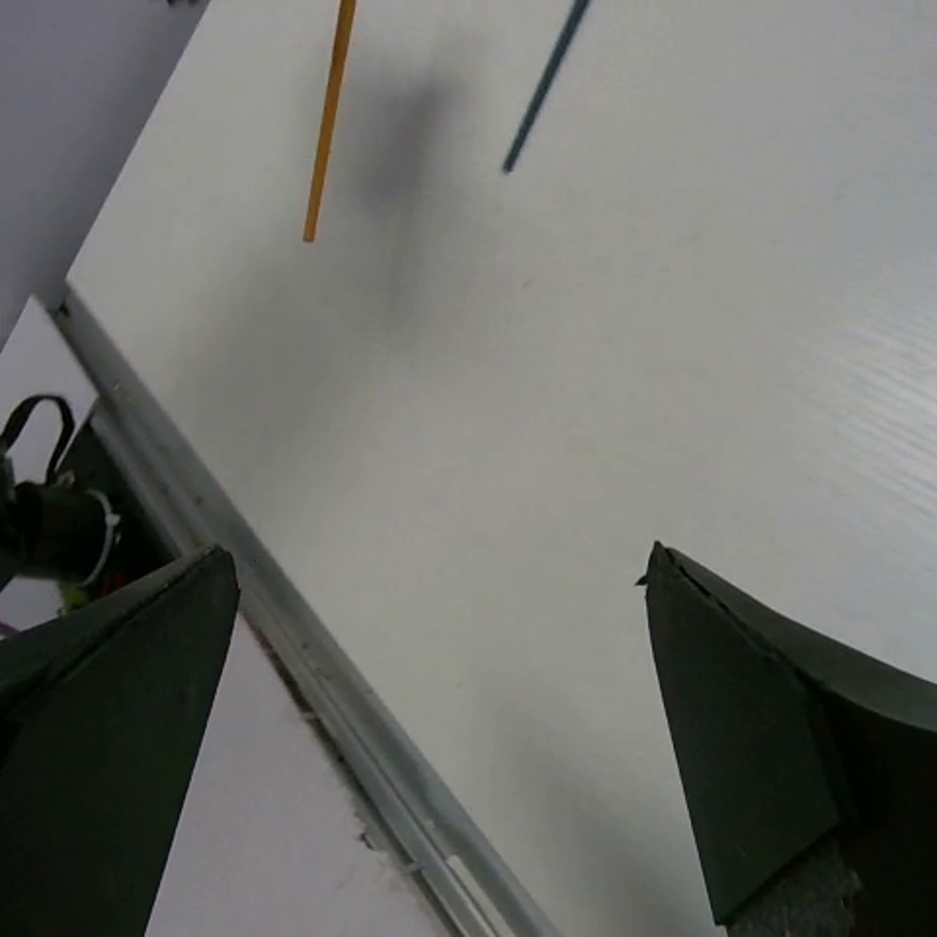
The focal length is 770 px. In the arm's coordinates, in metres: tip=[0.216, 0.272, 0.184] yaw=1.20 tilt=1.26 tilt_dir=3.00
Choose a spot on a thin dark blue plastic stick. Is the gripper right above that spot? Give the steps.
Thin dark blue plastic stick: at (531, 118)
Spot straight below the gripper: (721, 636)
Gap right in the image ≈ -0.070 m
Gap up in the image ≈ 0.261 m
Image right, in the arm's axes = (cos(yaw), sin(yaw)) = (cos(1.20), sin(1.20)) = (0.362, 0.932)
Image up, in the arm's axes = (-sin(yaw), cos(yaw)) = (-0.932, 0.362)
Move = gap right * image right + gap up * image up = -0.070 * (0.362, 0.932) + 0.261 * (-0.932, 0.362) = (-0.269, 0.029) m
Goal = tip + move = (0.216, 0.272) + (-0.269, 0.029) = (-0.053, 0.301) m
Length of the move = sqrt((-0.269)^2 + 0.029^2) = 0.271 m
Lined up (within 0.02 m)? 0.271 >= 0.02, so no
